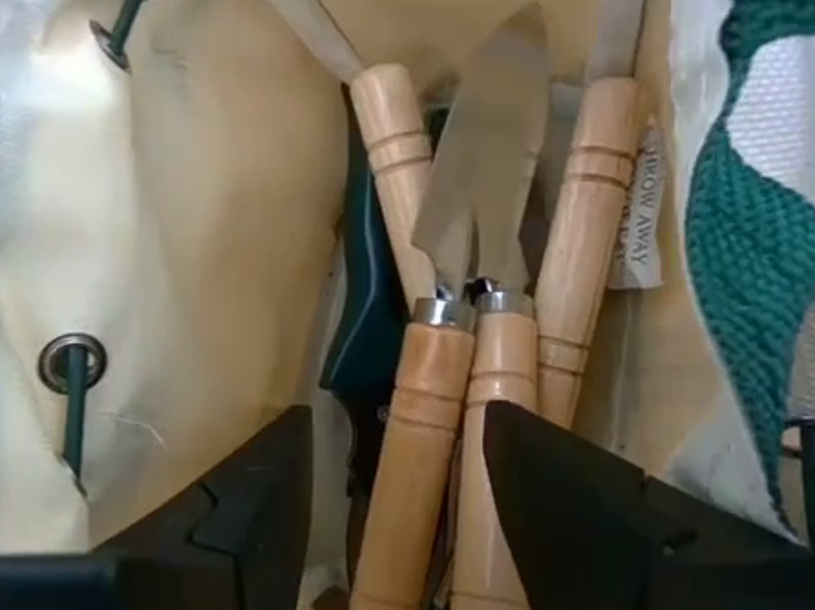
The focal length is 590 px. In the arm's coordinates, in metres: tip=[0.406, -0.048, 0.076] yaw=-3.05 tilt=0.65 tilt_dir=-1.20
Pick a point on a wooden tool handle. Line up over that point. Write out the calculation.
Wooden tool handle: pixel (437, 344)
Going straight down, the gripper lands at: (400, 428)
Gap right in the image ≈ 0.008 m
Gap up in the image ≈ 0.016 m
Image right, in the arm's axes = (cos(yaw), sin(yaw)) = (cos(-3.05), sin(-3.05)) = (-0.996, -0.091)
Image up, in the arm's axes = (-sin(yaw), cos(yaw)) = (0.091, -0.996)
Move = gap right · image right + gap up · image up = 0.008 · (-0.996, -0.091) + 0.016 · (0.091, -0.996) = (-0.007, -0.017) m
Target = tip + move = (0.406, -0.048) + (-0.007, -0.017) = (0.399, -0.065) m
Length of the move = √((-0.007)² + (-0.017)²) = 0.018 m
Lined up to begin with (within 0.02 m)? 0.018 < 0.02, so yes
